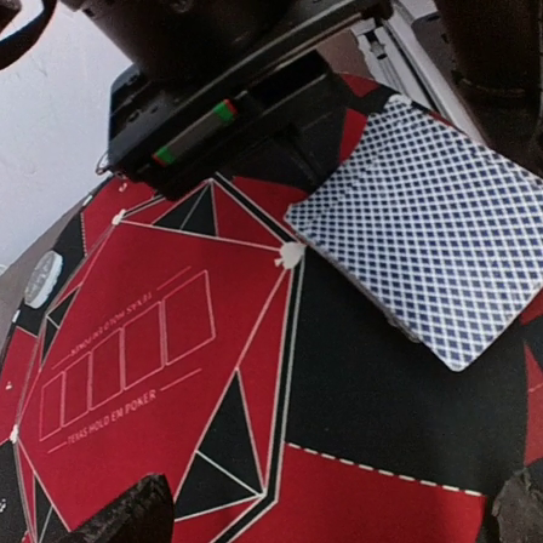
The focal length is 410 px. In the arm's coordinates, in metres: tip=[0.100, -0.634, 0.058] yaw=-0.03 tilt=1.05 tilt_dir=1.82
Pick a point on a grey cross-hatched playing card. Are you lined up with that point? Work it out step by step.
Grey cross-hatched playing card: at (458, 247)
Going straight down, the gripper lands at: (387, 506)
Error right in the image ≈ 0.039 m
Error up in the image ≈ 0.081 m
Image right, in the arm's axes = (cos(yaw), sin(yaw)) = (cos(-0.03), sin(-0.03)) = (1.000, -0.030)
Image up, in the arm's axes = (-sin(yaw), cos(yaw)) = (0.030, 1.000)
Move = error right × image right + error up × image up = 0.039 × (1.000, -0.030) + 0.081 × (0.030, 1.000) = (0.041, 0.080) m
Goal = tip + move = (0.100, -0.634) + (0.041, 0.080) = (0.141, -0.554) m
Length of the move = √(0.041² + 0.080²) = 0.090 m
Lined up (within 0.02 m)? 0.090 ≥ 0.02, so no
